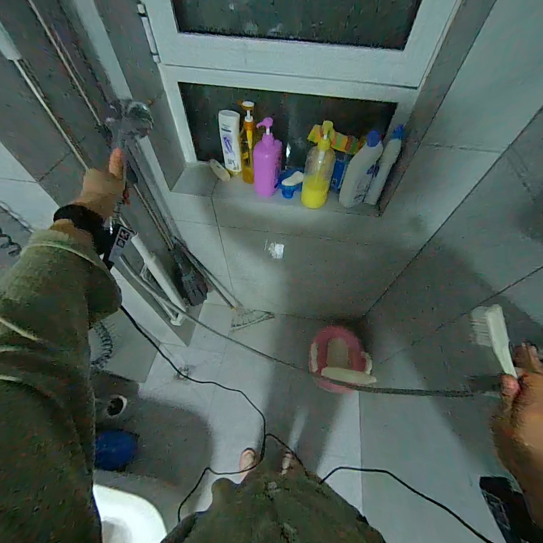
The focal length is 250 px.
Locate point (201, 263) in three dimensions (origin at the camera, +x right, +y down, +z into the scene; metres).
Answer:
(-0.354, -0.041, 1.253)

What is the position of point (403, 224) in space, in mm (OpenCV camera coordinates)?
(538, -189, 1011)

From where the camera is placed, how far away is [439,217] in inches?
33.18

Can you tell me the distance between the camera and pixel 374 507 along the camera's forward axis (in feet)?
3.569

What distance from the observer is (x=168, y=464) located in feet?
4.207

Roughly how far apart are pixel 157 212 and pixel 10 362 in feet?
2.619

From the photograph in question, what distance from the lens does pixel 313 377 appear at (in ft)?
4.480

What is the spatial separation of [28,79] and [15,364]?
1.749ft

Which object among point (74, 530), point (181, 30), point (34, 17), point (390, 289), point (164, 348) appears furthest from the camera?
point (164, 348)

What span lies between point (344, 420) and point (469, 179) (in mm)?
1214

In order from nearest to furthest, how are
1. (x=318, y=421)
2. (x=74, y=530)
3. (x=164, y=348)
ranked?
(x=74, y=530)
(x=318, y=421)
(x=164, y=348)

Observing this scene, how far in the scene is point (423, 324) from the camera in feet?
3.249

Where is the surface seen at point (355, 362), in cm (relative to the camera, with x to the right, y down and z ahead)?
(44.8, 48.5, 132.8)

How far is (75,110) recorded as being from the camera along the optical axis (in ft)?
1.772

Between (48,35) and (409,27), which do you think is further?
(409,27)

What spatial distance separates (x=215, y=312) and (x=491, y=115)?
2275 mm

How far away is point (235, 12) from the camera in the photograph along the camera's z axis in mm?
660

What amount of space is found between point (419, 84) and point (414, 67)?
0.134 ft

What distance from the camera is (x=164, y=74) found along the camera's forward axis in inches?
28.61

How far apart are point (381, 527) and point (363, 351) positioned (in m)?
0.703

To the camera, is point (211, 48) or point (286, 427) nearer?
point (211, 48)

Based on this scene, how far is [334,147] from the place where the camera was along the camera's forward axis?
784mm

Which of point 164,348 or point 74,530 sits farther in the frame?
point 164,348
